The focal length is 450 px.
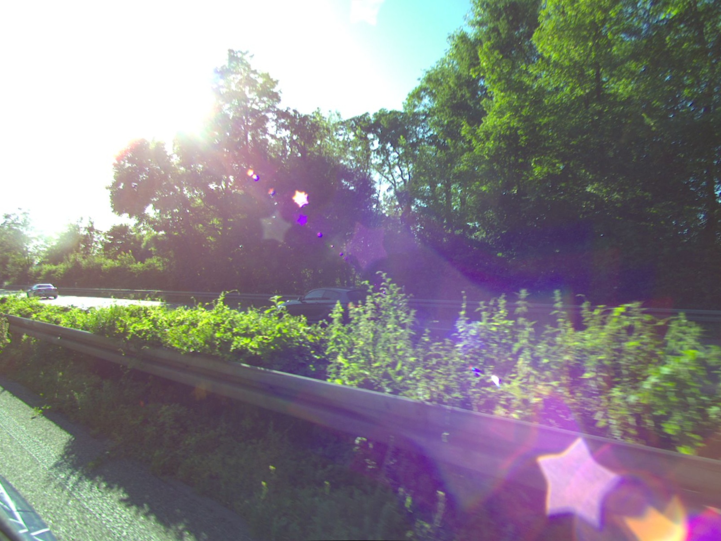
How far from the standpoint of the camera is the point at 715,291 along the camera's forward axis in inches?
556

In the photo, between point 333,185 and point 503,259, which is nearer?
point 503,259

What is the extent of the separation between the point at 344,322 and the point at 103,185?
31.3 metres

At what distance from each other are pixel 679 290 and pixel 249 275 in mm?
21998

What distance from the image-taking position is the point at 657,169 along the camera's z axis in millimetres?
15825

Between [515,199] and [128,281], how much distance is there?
3885 centimetres

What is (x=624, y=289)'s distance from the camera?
15.7 meters

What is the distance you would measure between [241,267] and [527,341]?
22.2 metres

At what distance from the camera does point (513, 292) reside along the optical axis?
18.2 metres

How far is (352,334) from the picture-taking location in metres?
14.3

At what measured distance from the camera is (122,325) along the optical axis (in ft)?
61.1

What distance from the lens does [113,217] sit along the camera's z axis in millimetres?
36219

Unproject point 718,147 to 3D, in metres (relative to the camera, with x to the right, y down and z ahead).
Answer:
(11.87, -3.95, 14.89)

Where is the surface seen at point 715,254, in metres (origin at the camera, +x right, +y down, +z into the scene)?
(11.11, -0.49, 14.09)

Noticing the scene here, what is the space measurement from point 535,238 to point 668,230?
4244 mm

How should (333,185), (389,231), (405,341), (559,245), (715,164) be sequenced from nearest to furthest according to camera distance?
1. (405,341)
2. (715,164)
3. (559,245)
4. (389,231)
5. (333,185)

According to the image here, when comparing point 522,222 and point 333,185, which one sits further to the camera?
point 333,185

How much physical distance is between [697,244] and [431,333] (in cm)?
904

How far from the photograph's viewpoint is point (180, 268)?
36356mm

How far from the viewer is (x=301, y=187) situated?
2531 cm

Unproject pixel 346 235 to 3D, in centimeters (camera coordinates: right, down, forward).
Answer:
(-77, -178, 2378)

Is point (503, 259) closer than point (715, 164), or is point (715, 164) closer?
point (715, 164)

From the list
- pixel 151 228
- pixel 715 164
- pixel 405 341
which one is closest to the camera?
pixel 405 341
